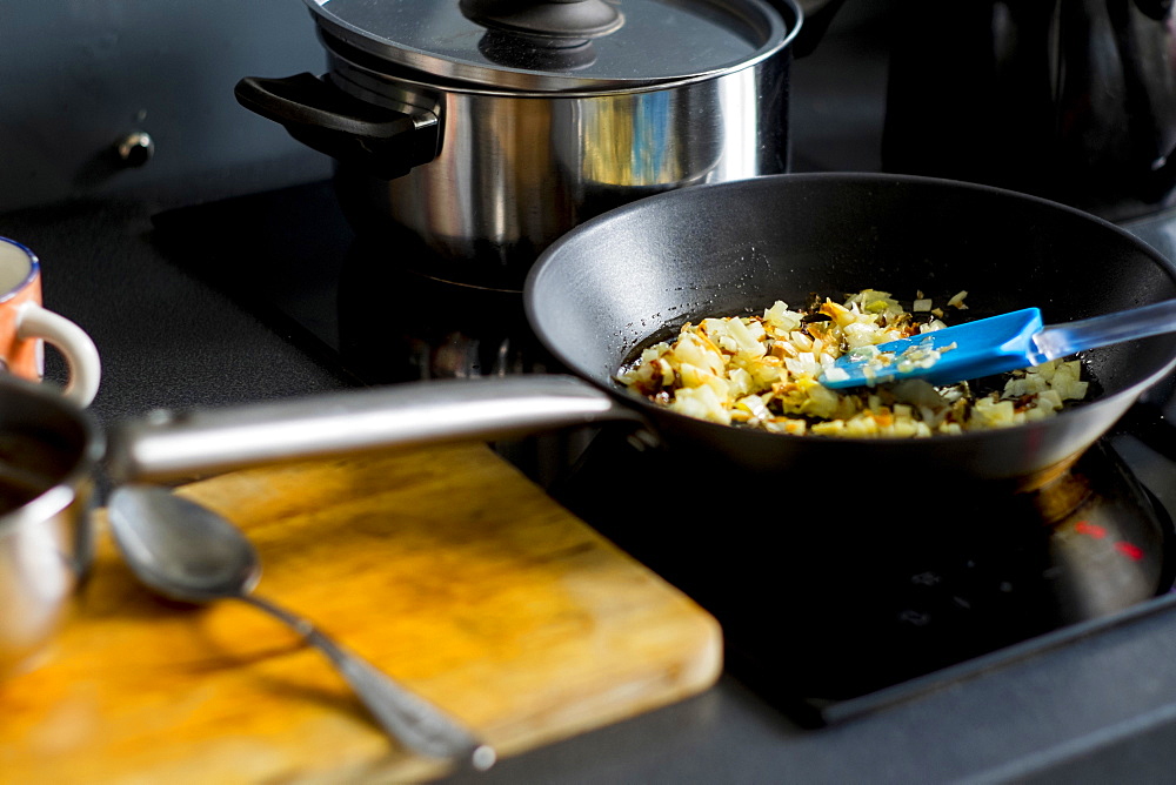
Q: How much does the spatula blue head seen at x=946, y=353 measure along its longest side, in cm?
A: I'd say 8.8 cm.
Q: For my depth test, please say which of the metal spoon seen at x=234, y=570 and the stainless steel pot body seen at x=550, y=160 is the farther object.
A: The more distant is the stainless steel pot body.
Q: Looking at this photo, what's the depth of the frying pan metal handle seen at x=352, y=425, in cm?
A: Close to 64.5 cm.
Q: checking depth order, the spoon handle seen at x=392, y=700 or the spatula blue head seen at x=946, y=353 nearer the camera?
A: The nearer one is the spoon handle.
